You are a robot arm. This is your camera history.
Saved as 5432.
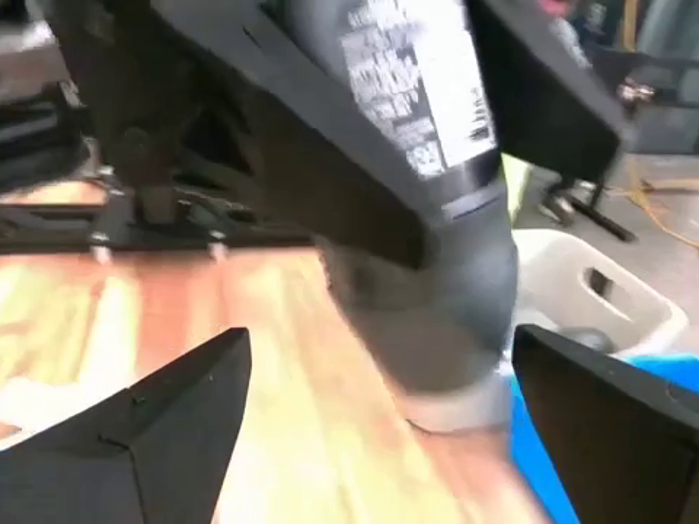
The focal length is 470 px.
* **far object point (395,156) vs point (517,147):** Point (517,147)
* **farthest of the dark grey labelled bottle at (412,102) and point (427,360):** Point (427,360)
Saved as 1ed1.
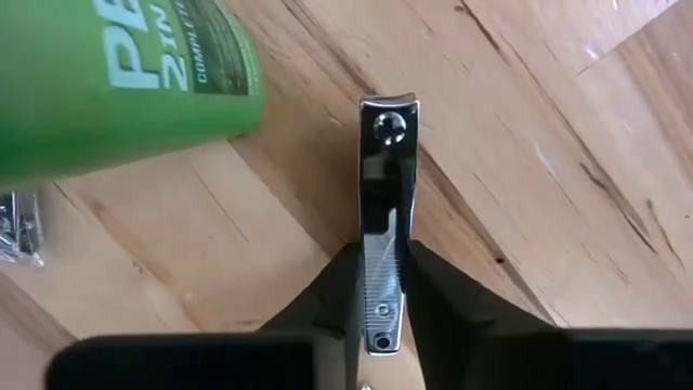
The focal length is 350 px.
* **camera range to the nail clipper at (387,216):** 0.089 metres
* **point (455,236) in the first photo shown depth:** 0.092 metres
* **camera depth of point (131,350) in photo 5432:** 0.347 metres
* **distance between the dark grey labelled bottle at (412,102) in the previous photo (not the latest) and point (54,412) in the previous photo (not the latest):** 0.295 metres
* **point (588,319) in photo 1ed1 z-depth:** 0.101 metres
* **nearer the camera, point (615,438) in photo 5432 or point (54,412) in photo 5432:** Point (615,438) in photo 5432
